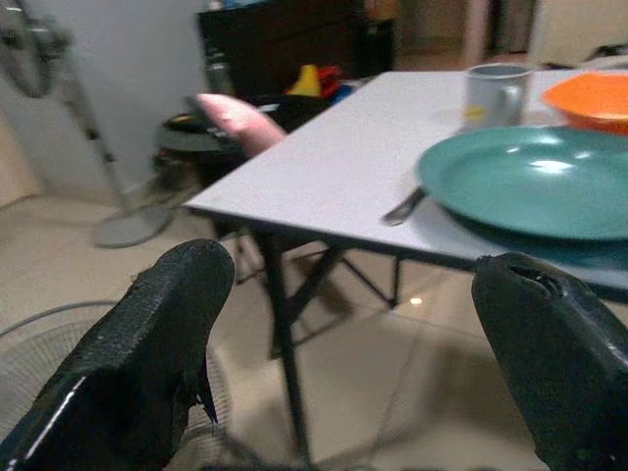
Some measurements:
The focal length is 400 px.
The silver utensil at x=402, y=206 sits 409 mm from the camera.
Between the point at x=286, y=325 and the silver utensil at x=402, y=206, the distance is 319 mm.
In the real scene, the point at x=562, y=313 and the point at x=534, y=185 are separated by 381 mm, point to point.
Of the point at x=544, y=337 and the point at x=534, y=185, the shallower in depth is the point at x=544, y=337.
The camera depth at the point at x=562, y=313 is 68 mm.
